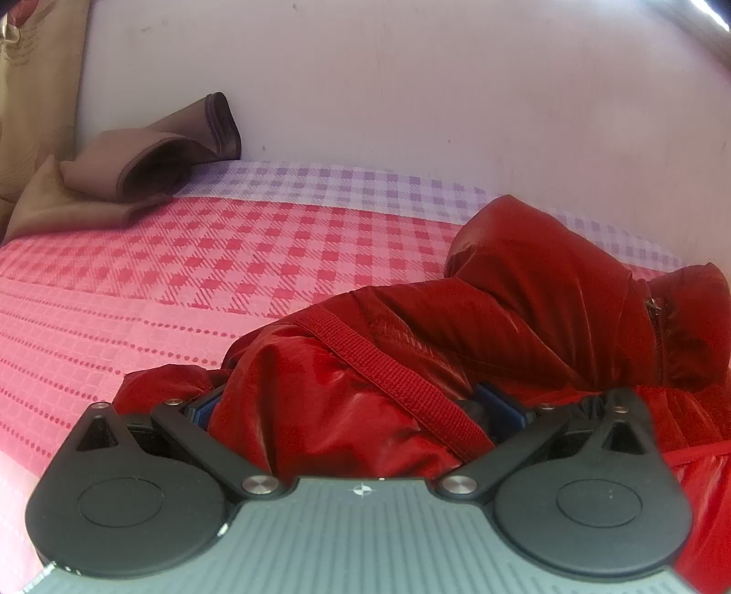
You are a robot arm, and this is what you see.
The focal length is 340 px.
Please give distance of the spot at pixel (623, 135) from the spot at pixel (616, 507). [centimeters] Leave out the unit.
42.5
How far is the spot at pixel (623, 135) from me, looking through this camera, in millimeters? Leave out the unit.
275
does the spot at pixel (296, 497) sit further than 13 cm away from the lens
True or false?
False
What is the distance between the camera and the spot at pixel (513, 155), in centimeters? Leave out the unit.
33.5
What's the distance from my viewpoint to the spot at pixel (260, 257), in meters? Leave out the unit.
0.241
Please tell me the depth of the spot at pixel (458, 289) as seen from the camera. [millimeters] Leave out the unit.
142
